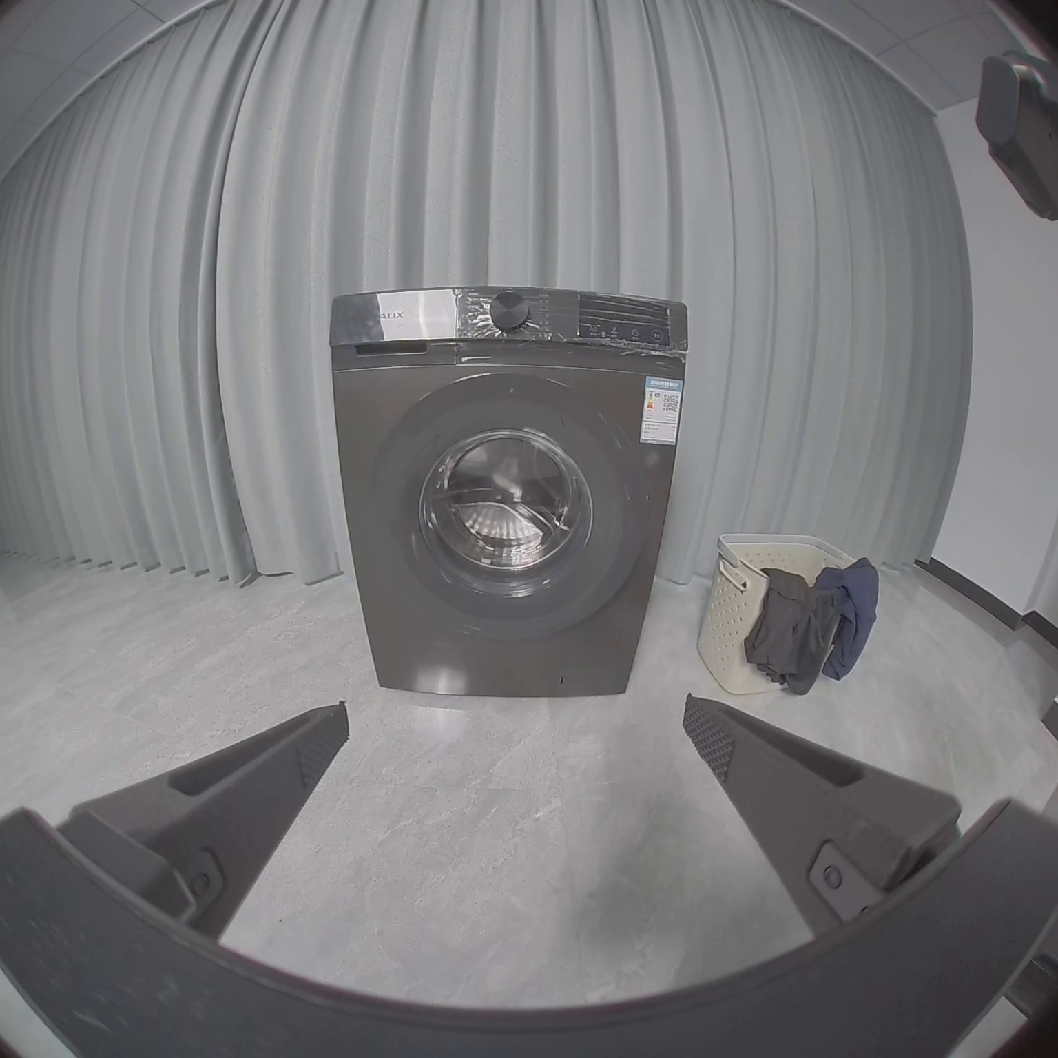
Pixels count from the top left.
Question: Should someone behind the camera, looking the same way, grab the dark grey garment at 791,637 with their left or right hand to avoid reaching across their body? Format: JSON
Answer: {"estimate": "right"}

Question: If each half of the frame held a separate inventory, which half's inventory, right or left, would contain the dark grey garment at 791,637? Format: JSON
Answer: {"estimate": "right"}

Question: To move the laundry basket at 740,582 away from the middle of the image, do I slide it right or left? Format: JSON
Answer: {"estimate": "right"}

